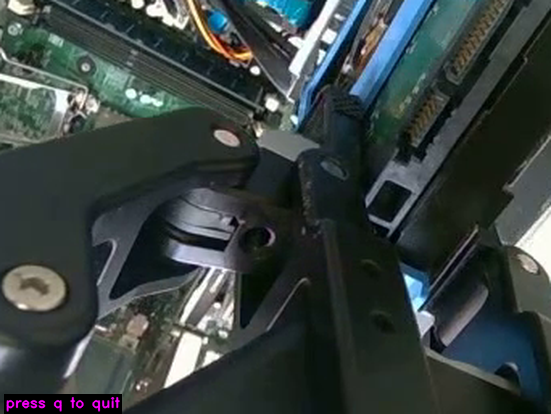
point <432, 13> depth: 13.5cm.
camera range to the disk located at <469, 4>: 11.7cm.
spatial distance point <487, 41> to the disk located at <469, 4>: 1.0cm.
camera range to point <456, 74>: 11.8cm.
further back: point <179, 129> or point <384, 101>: Point <384, 101>.
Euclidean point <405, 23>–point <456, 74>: 3.0cm.
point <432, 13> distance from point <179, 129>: 6.4cm.
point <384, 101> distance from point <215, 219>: 5.6cm.
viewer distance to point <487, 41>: 11.3cm.
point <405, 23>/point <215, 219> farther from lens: Point <405, 23>.
